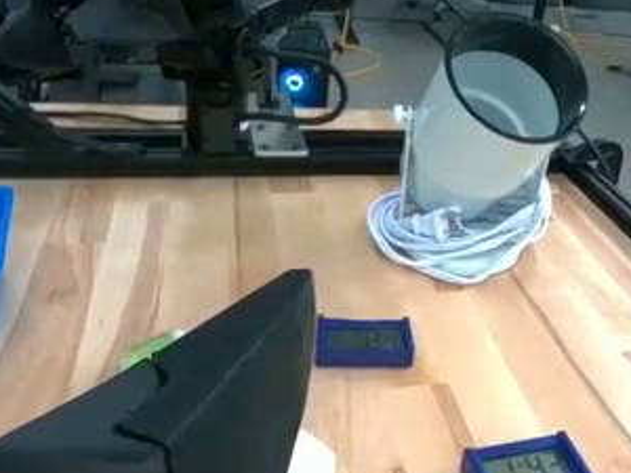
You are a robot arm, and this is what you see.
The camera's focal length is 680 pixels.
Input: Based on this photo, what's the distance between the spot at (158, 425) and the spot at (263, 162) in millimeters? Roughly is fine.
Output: 604
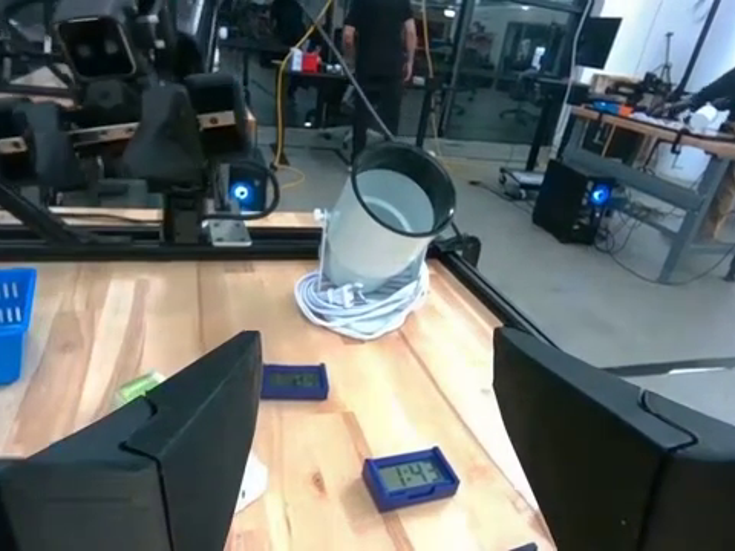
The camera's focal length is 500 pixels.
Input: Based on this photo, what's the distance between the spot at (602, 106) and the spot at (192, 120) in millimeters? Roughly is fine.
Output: 3744
